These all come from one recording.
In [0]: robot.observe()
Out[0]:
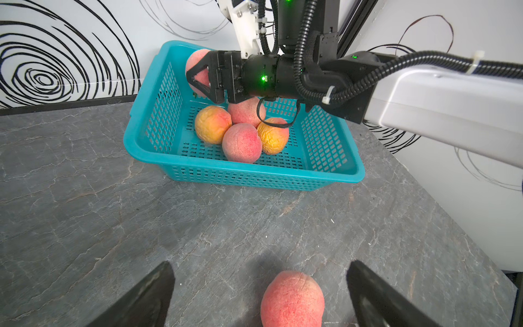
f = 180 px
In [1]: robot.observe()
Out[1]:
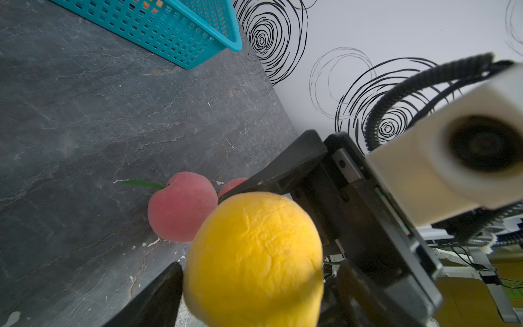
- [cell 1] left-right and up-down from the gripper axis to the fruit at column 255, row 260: 2 millimeters to the left; 22 millimeters up.
